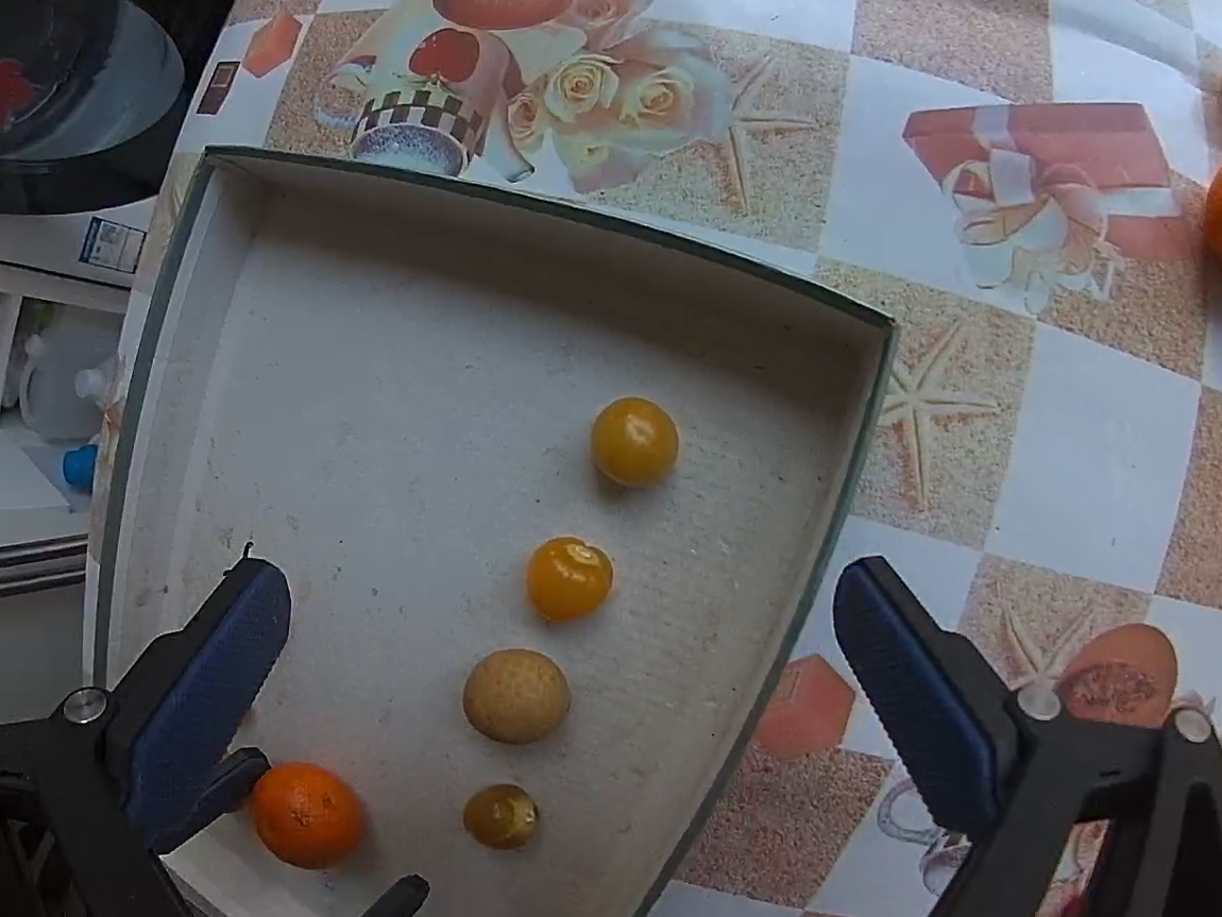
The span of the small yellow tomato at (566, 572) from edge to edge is 2 cm.
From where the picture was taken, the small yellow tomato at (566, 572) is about 15 cm away.
